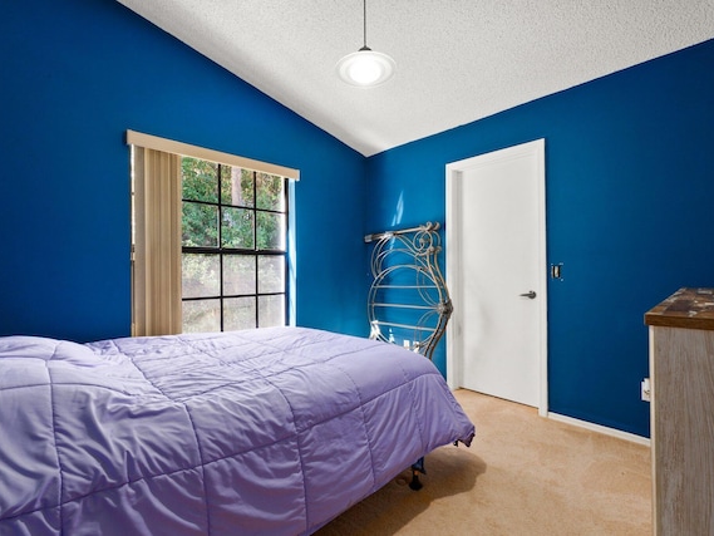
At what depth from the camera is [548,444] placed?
2.29m

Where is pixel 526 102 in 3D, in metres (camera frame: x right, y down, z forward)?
(1.34, -1.32, 2.84)

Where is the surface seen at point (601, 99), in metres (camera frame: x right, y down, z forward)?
(1.69, -1.16, 2.48)

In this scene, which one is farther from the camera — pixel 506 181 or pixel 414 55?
pixel 506 181

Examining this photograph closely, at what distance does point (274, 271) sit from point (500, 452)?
7.72 feet

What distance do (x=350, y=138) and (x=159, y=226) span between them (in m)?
2.12

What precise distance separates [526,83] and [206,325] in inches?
122

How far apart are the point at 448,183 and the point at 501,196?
49cm

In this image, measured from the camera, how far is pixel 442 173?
340 centimetres

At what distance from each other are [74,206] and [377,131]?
8.40ft

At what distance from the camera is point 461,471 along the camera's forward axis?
1.99 metres

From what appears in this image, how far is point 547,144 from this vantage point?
8.98ft

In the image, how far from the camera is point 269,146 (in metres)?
3.24

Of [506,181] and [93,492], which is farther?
[506,181]

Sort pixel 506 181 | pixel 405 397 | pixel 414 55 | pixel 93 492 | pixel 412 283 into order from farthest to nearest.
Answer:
pixel 412 283, pixel 506 181, pixel 414 55, pixel 405 397, pixel 93 492

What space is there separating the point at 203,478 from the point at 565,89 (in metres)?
3.20

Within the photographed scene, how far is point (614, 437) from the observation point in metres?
2.38

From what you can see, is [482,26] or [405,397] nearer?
[405,397]

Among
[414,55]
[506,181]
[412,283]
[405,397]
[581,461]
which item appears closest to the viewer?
[405,397]

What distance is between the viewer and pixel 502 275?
307 centimetres

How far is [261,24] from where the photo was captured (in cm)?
239

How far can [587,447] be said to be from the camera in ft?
7.40

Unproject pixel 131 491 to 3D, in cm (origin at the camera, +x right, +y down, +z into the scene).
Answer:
(-57, 56, 89)
